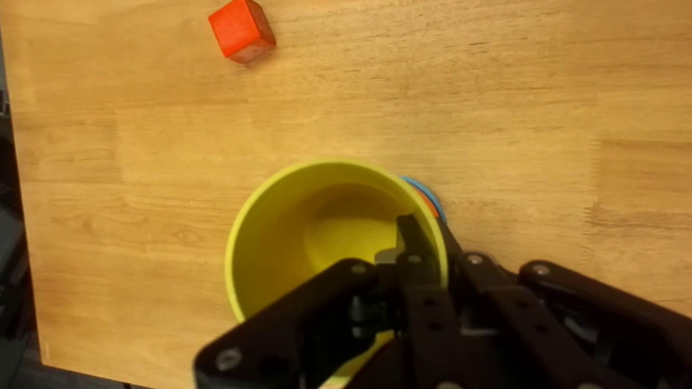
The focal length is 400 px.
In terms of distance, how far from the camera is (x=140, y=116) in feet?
1.273

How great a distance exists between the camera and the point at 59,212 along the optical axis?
1.433 feet

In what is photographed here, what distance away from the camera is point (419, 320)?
0.091 meters

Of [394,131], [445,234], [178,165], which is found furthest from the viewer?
[178,165]

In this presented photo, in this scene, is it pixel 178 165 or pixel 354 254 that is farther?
pixel 178 165

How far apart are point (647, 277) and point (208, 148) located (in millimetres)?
368

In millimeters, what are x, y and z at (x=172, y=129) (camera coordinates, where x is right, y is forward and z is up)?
(-168, 380, 64)

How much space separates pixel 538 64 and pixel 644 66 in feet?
0.214

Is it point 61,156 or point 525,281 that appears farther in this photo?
point 61,156

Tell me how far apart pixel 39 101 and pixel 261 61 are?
26.7 cm

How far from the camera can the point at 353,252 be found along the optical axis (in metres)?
0.218

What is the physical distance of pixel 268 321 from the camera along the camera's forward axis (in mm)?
97

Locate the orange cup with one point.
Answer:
[428, 203]

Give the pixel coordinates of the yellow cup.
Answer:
[346,233]

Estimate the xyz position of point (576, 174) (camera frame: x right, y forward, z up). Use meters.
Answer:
(0.164, 0.285, 0.016)

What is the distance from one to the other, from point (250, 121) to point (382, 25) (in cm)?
13.9

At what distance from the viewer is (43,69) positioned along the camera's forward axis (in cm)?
41.6

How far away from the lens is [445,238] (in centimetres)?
14.5

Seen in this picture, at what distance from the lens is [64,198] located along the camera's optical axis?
1.417ft
